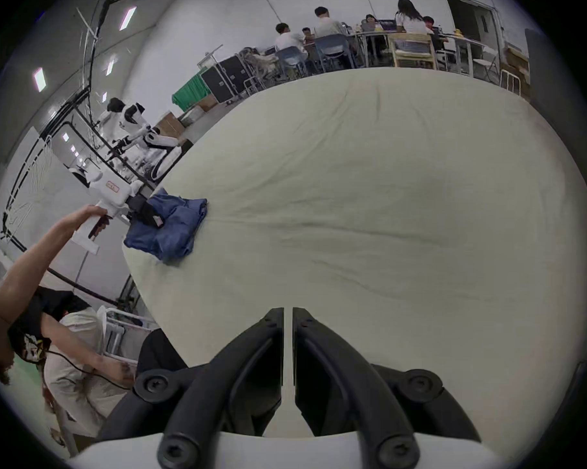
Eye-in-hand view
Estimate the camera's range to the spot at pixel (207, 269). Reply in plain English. The depth of the spot at pixel (207, 269) is 335 millimetres.
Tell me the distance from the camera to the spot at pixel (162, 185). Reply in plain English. The spot at pixel (162, 185) is at a depth of 803 millimetres.
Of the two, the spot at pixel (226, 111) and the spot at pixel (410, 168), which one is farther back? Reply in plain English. In this photo, of the spot at pixel (226, 111) and the spot at pixel (410, 168), the more distant one is the spot at pixel (226, 111).
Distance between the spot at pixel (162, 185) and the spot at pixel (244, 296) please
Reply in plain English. The spot at pixel (162, 185) and the spot at pixel (244, 296) are 897 millimetres apart.
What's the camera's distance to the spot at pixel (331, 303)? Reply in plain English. As far as I can tell, the spot at pixel (331, 303) is 215 millimetres from the camera.
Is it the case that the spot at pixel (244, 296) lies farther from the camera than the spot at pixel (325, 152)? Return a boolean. False
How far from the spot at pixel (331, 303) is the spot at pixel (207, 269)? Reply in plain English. A straight line from the spot at pixel (207, 269) to the spot at pixel (331, 303) would be 250 millimetres long.
